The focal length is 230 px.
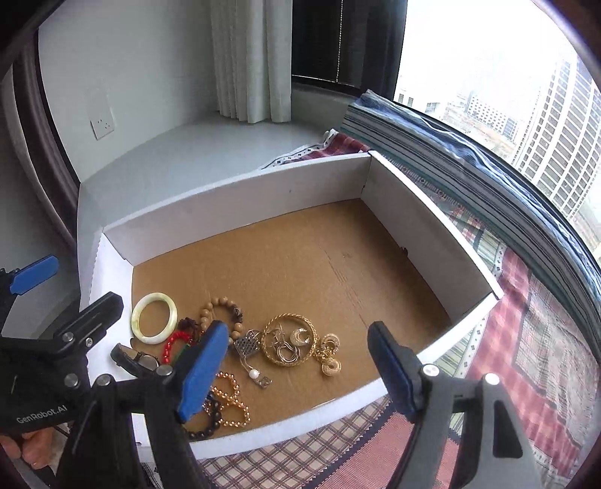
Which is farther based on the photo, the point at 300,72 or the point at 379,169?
the point at 300,72

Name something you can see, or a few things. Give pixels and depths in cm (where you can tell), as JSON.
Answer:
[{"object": "watch", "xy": [135, 359], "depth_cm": 20.6}, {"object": "plaid cloth", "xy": [526, 357]}, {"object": "tan wooden bead bracelet", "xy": [222, 310]}, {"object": "pale jade bangle", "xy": [154, 318]}, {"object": "white cardboard box", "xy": [240, 196], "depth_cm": 32.3}]

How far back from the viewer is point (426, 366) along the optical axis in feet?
0.243

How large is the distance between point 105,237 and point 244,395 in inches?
11.57

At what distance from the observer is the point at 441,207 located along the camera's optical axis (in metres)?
0.424

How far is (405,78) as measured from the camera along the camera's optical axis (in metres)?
0.467

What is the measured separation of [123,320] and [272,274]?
23.1cm

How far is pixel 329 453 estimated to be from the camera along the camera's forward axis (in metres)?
0.186

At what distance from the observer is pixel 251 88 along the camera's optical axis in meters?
0.578

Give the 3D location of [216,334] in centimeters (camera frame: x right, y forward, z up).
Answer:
(-3.8, 10.2, -3.6)

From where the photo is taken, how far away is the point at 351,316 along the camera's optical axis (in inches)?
11.35

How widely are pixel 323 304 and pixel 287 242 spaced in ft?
0.377

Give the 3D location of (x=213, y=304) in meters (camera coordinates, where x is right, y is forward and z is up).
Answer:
(-0.111, 0.291, -0.059)

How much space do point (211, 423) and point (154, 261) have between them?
0.267 meters

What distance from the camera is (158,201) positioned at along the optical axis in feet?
1.440

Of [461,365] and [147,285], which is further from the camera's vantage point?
[147,285]

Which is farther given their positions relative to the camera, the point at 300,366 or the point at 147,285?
the point at 147,285

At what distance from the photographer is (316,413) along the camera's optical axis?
142 mm
